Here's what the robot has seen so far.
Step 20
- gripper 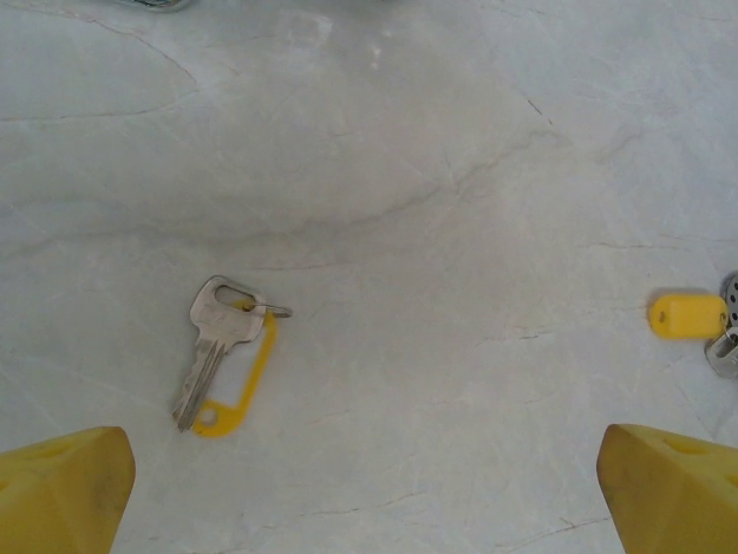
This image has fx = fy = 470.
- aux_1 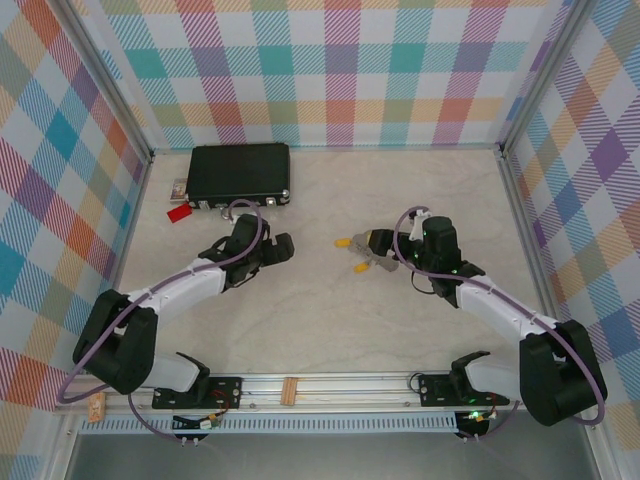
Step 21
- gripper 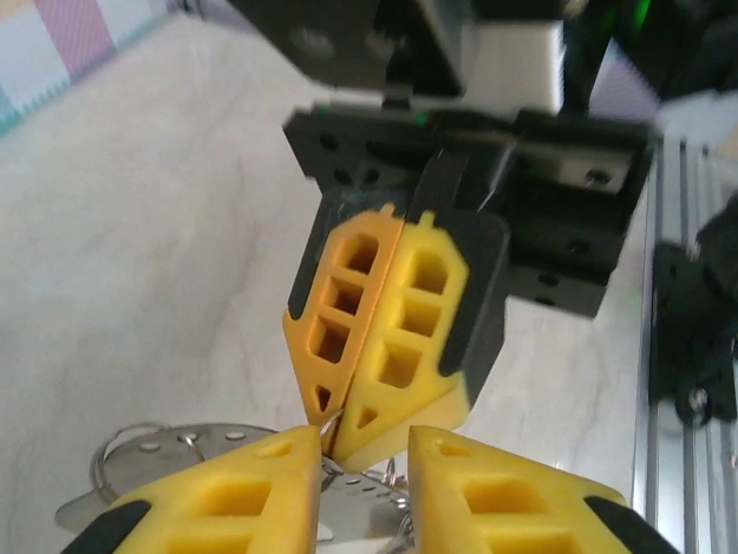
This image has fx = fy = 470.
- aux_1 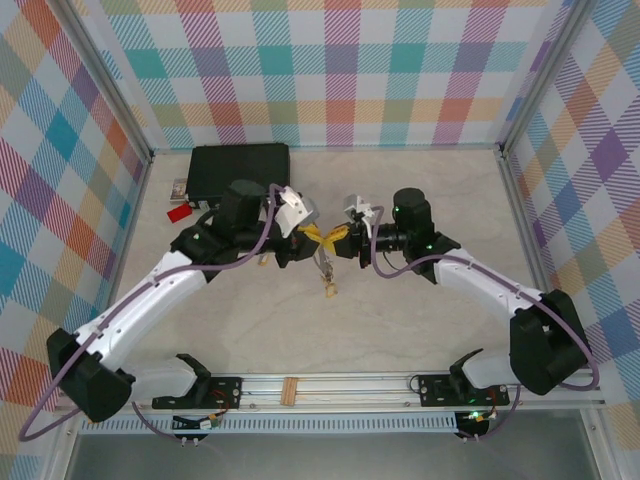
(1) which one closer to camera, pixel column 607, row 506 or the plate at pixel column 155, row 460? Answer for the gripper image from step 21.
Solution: Pixel column 607, row 506.
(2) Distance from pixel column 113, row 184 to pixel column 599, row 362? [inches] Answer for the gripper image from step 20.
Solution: 8.5 in.
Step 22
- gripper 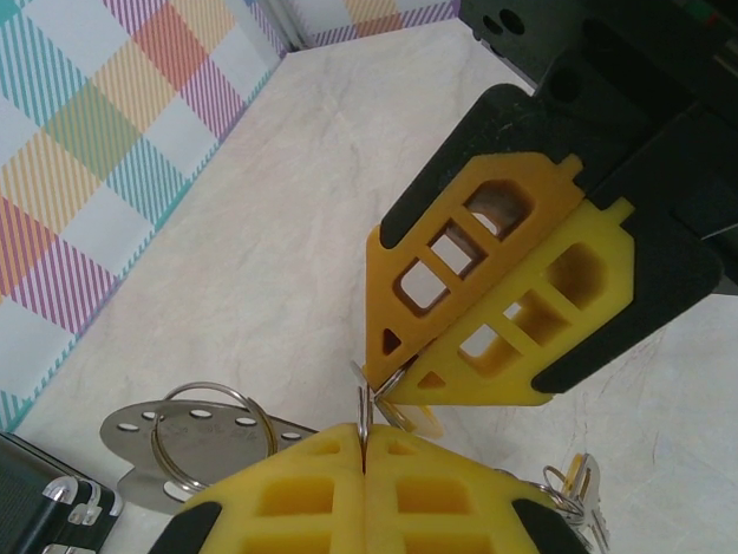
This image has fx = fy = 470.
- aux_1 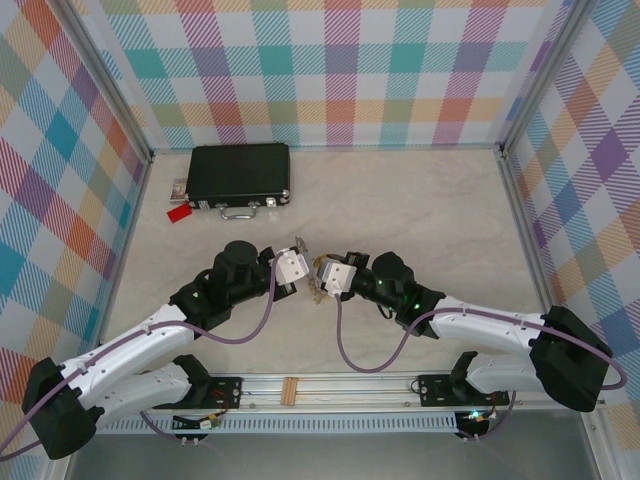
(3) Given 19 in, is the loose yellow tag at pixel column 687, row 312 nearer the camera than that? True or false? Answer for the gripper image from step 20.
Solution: True.
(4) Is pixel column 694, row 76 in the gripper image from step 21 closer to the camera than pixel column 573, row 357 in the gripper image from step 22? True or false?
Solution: False.
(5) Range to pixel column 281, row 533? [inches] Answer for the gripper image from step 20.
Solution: 6.2 in.
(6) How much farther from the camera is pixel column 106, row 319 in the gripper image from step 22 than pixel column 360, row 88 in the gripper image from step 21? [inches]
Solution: 17.1 in.
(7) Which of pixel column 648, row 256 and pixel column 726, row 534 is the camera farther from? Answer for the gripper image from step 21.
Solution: Pixel column 648, row 256.
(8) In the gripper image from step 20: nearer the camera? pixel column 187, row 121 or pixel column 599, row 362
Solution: Pixel column 187, row 121.
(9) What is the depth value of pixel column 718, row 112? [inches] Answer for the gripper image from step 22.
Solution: 3.0 in.
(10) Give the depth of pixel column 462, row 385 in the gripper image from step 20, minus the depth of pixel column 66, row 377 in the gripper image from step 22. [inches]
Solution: -12.4 in.
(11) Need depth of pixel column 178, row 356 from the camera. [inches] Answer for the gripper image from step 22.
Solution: 17.8 in.
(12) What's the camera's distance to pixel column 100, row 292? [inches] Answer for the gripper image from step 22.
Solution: 23.3 in.
